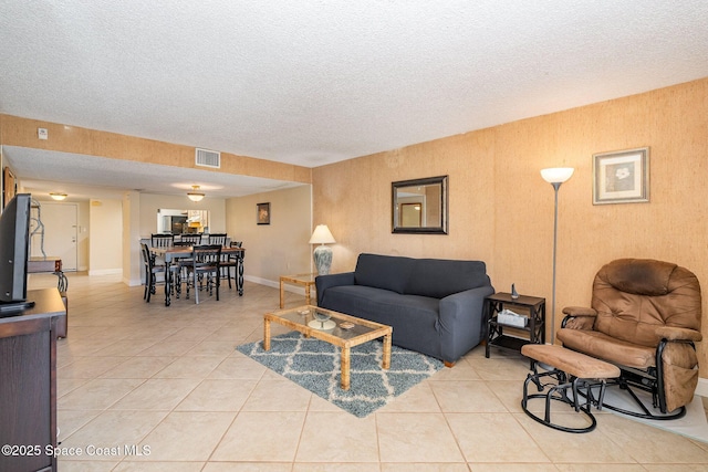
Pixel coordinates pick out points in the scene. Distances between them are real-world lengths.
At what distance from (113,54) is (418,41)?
75.9 inches

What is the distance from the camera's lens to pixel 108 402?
2195 millimetres

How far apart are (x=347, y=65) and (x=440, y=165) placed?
207cm

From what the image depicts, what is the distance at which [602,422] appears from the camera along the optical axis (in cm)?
202

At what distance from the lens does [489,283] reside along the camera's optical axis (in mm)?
3363

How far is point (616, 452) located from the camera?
5.70 feet

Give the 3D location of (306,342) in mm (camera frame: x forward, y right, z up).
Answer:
(3371, -494, -1116)

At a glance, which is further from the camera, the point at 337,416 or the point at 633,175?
the point at 633,175

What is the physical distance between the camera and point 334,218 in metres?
5.33

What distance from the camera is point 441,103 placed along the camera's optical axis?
2.84m

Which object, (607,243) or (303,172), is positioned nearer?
(607,243)

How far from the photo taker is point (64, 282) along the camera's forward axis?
5.24 meters

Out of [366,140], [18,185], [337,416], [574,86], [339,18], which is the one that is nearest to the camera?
[339,18]

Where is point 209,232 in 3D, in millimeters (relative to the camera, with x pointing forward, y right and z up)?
(8180, -3681, 85)

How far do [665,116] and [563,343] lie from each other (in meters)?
1.94

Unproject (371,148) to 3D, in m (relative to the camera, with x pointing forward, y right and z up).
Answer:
(4.43, 0.24, 1.21)

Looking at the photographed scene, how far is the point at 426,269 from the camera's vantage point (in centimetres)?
369

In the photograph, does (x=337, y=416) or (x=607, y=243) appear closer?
(x=337, y=416)

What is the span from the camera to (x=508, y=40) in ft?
6.19

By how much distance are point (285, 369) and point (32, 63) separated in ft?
9.32

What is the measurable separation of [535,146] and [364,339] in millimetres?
2501

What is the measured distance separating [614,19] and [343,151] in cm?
327

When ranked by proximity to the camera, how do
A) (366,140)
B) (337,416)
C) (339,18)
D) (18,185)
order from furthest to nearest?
(18,185) → (366,140) → (337,416) → (339,18)
